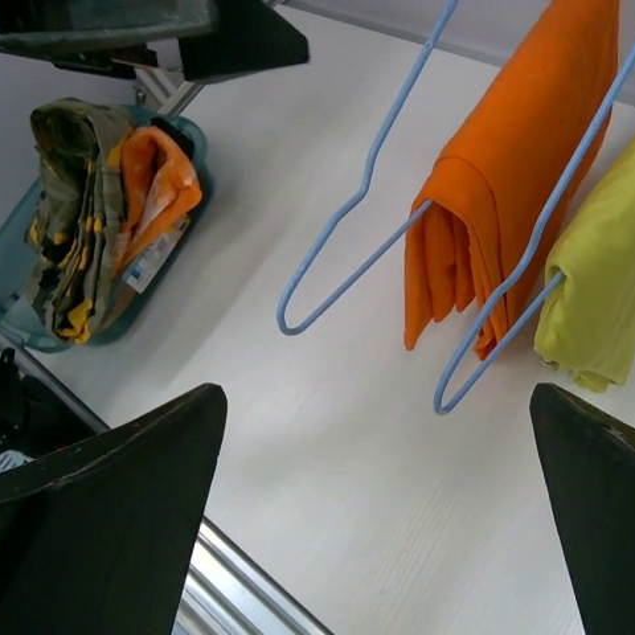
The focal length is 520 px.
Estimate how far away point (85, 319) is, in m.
0.582
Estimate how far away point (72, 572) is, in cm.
7.6
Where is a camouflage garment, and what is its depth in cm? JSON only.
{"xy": [80, 135], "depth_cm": 58.3}
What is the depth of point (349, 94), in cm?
78.1
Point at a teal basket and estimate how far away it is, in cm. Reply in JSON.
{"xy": [7, 263], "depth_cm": 72.4}
